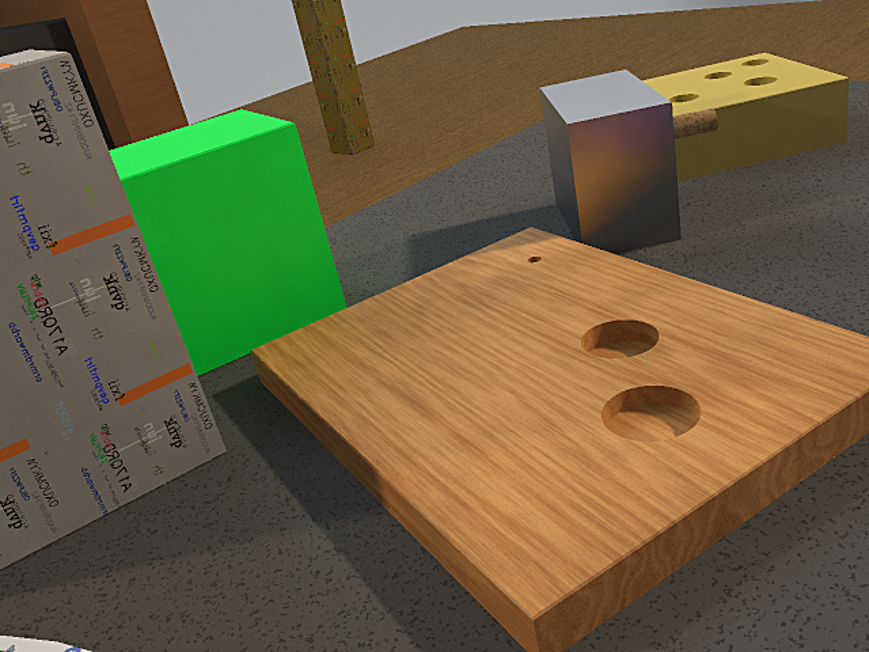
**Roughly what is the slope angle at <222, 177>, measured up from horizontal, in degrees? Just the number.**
90

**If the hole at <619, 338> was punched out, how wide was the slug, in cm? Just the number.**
2.5

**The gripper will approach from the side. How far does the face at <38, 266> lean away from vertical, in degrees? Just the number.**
0

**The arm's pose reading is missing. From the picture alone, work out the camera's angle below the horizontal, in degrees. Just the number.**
27

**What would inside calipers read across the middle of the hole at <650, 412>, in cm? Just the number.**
2.7

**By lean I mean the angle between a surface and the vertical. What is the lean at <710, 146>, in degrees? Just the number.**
0

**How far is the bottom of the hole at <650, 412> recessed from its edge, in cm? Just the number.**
0.7

